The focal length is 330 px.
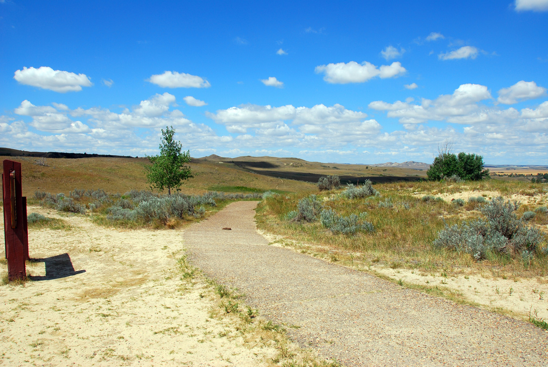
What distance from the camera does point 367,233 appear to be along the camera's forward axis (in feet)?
32.2

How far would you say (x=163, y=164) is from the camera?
22.4m

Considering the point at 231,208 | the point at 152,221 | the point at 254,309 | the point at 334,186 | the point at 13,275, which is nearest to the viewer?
the point at 254,309

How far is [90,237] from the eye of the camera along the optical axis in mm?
10086

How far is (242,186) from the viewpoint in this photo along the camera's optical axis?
45.7 metres

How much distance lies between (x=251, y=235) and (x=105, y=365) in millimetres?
7695

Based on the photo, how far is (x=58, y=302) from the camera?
16.7 feet

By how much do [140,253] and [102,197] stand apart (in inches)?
582

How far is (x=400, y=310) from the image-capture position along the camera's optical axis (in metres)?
4.26

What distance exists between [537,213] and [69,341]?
540 inches

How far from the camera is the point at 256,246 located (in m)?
8.70

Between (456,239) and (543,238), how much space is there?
1923mm

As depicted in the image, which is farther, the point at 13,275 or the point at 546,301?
the point at 13,275

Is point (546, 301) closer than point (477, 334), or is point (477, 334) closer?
point (477, 334)

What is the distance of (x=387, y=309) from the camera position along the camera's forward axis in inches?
169

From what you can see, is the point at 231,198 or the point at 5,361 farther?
the point at 231,198

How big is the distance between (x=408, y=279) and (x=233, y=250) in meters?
4.17

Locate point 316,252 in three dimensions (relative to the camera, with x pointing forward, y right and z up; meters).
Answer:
(8.05, 1.05, -1.70)

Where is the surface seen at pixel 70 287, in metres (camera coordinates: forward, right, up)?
(5.95, -3.70, -1.89)

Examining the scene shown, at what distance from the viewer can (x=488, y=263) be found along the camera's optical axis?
646 centimetres

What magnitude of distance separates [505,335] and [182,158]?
2201 centimetres

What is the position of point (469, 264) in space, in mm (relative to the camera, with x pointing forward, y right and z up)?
(6434, 3850, -1585)

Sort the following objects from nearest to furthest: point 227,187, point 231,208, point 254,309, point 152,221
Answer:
point 254,309 → point 152,221 → point 231,208 → point 227,187
